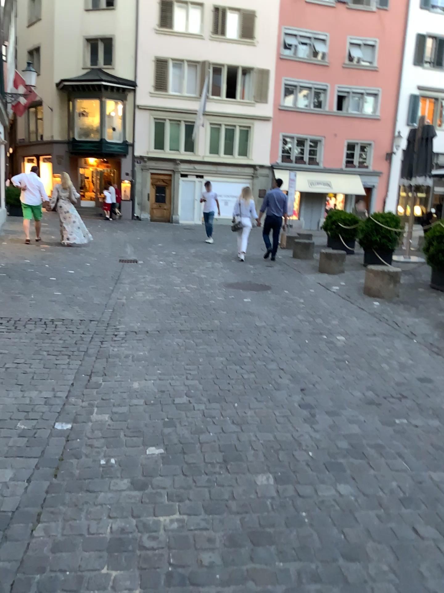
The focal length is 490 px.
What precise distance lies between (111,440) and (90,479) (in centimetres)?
38

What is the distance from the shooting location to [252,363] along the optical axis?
13.1 ft

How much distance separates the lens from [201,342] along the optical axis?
4477mm

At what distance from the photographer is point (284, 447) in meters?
2.65

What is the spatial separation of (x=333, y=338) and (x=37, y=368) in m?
2.77

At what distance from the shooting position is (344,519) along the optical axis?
207 centimetres

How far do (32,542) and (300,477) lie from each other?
3.98 ft

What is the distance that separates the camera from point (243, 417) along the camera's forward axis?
9.81 ft

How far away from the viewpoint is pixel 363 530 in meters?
2.01

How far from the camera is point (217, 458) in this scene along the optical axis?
2.50 meters

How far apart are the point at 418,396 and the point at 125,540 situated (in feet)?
7.91

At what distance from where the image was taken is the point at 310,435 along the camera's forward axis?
9.18 ft

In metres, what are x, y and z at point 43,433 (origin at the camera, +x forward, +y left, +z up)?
(2.70, 0.98, -0.79)

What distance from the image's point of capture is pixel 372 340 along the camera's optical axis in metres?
4.89

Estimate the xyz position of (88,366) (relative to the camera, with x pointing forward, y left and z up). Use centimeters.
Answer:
(376, 102, -58)

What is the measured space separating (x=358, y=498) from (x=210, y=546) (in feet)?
2.49

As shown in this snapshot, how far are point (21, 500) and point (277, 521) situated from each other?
111 centimetres

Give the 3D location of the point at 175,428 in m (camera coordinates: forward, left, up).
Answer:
(2.82, 0.26, -0.80)
